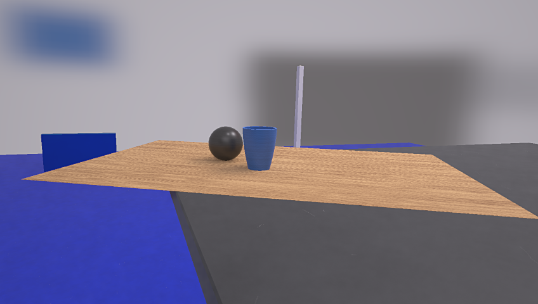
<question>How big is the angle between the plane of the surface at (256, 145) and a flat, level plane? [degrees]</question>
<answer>83°</answer>
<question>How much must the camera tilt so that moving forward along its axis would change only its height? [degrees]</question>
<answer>80°</answer>
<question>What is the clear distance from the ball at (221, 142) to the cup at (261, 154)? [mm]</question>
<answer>31 mm</answer>
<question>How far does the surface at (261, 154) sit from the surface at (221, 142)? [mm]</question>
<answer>95 mm</answer>
